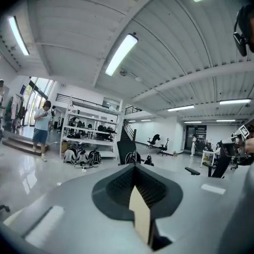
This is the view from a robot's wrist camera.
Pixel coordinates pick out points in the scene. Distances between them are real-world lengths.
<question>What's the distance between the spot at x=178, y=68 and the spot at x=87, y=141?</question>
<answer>Around 336 centimetres.</answer>
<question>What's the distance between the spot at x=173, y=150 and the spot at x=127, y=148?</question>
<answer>Around 434 centimetres.</answer>
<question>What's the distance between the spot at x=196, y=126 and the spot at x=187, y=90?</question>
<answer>Around 422 centimetres.</answer>
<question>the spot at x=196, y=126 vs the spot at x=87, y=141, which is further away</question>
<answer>The spot at x=196, y=126.</answer>
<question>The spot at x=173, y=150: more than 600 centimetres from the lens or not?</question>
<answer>No.</answer>
